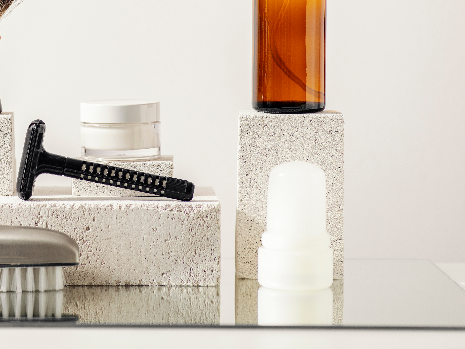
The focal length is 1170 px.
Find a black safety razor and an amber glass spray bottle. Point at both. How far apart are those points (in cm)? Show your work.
Black safety razor: pixel (90, 172), depth ≈ 70.7 cm
Amber glass spray bottle: pixel (288, 21), depth ≈ 71.5 cm
Gap in the image plane ≈ 15.2 cm
Depth gap = 71.5 - 70.7 = 0.8 cm
Total distance = √(gap in the image plane² + depth gap²) = √(15.2² + 0.8²) = 15.2 cm
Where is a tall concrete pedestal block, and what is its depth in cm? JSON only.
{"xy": [275, 151], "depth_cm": 71.5}
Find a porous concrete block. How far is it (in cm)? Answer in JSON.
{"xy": [83, 219], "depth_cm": 70.5}
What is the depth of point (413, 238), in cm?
89.8
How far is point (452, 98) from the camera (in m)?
0.885
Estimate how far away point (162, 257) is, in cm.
70.5
